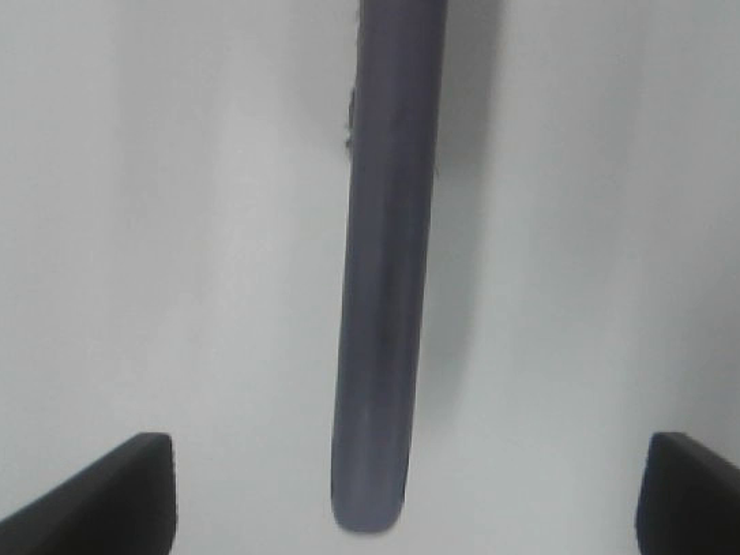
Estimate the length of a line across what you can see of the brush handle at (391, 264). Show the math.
True span ~ 2.6 cm
Endpoints: (345, 261), (424, 267)
Span in the image = sqrt((424 - 345)**2 + (267 - 261)**2) = 79 px
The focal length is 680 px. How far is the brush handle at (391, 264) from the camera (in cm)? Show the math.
Distance from the camera = focal length * true span / span in the image = 680 * 2.6 / 79 = 22.4 cm
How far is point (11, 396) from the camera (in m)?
0.328
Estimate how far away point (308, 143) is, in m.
0.327
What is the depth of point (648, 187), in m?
0.339
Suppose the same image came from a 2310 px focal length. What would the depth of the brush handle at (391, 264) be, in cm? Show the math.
Distance from the camera = focal length * true span / span in the image = 2310 * 2.6 / 79 = 76.0 cm
